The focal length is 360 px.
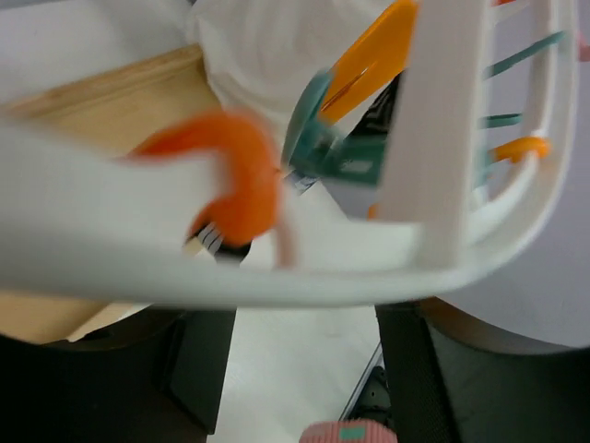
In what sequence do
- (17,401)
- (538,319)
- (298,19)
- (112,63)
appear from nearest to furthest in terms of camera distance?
(17,401)
(298,19)
(112,63)
(538,319)

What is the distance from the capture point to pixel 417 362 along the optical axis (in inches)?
3.34

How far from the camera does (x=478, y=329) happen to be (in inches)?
3.05

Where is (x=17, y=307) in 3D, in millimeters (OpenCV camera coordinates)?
(-277, 84, 349)

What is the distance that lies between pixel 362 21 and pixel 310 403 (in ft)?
1.638

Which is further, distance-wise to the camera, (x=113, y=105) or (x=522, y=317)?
(x=522, y=317)

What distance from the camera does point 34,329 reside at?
352 millimetres

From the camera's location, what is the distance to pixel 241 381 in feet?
1.535

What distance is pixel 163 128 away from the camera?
49.6cm

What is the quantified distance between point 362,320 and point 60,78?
1.868 feet

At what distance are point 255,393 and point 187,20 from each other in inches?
21.14

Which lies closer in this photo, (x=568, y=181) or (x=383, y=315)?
(x=383, y=315)

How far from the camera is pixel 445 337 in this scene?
0.235 ft

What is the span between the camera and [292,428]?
491mm

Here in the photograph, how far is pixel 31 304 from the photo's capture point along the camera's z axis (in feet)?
1.171

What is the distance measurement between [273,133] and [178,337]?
0.495 m

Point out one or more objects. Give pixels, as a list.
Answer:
- orange clip (242, 188)
- teal clip (312, 138)
- hanger (387, 269)

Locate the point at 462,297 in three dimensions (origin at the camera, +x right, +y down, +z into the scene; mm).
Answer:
(322, 149, 709)
